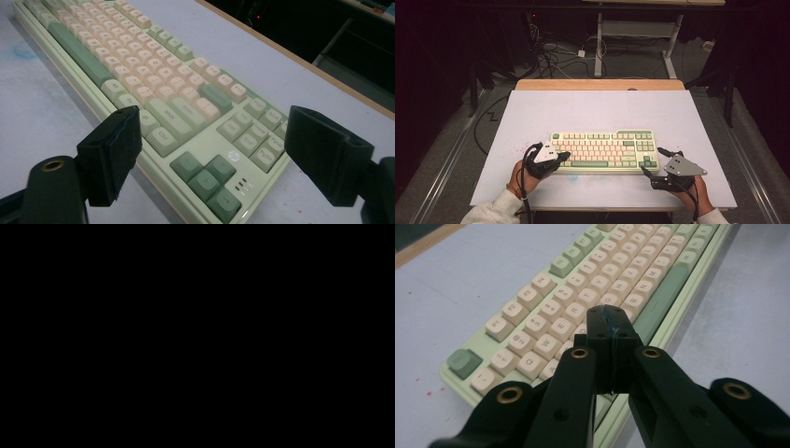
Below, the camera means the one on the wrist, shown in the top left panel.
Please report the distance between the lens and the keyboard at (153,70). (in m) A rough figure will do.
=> Approximately 0.22 meters.
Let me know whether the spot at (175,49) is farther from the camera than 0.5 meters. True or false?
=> False
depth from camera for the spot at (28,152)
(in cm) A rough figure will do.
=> Estimated at 15 centimeters.
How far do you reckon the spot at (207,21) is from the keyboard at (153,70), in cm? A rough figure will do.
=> Around 28 centimeters.
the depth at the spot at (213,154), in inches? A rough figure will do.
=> Roughly 7 inches from the viewpoint.
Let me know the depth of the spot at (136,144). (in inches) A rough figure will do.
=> Depth: 4 inches.
